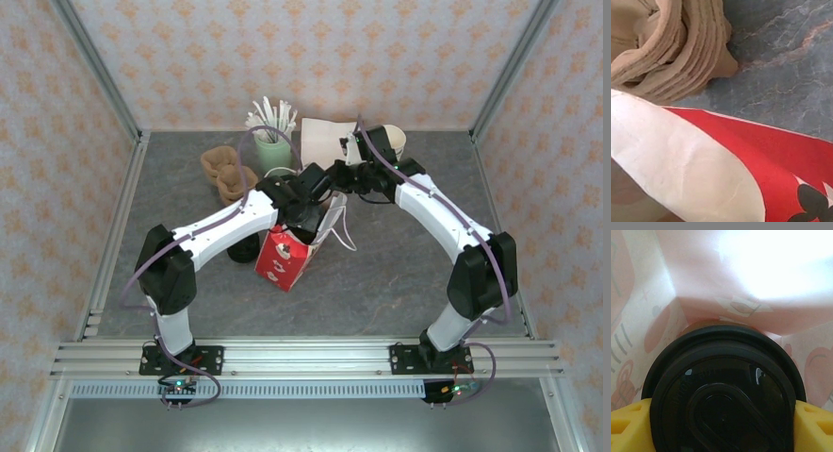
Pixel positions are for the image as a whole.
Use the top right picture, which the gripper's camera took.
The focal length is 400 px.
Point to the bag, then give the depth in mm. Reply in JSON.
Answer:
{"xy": [679, 162], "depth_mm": 85}

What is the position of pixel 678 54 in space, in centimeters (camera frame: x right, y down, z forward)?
(-3.2, -4.3, 30.4)

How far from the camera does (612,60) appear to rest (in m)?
0.34

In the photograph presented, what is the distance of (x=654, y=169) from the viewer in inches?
3.26

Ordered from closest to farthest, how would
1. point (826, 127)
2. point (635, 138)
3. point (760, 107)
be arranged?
point (635, 138)
point (826, 127)
point (760, 107)

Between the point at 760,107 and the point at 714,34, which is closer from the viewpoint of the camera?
the point at 714,34

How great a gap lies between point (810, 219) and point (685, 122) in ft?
0.15

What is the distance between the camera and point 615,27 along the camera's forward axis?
0.35 metres

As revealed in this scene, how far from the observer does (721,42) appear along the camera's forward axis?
0.32 meters

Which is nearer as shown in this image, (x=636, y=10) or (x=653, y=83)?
(x=653, y=83)

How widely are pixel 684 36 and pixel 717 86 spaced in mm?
99

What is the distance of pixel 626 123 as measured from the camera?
8.5 centimetres

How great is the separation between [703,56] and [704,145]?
0.23 m

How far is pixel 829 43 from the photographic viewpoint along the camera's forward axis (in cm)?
31.4

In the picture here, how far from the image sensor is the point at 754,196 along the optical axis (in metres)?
0.09

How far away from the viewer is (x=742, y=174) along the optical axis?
89 mm

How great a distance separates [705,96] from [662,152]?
0.32 m

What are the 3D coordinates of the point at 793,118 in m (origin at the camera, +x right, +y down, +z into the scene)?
(0.060, 0.006, 0.330)
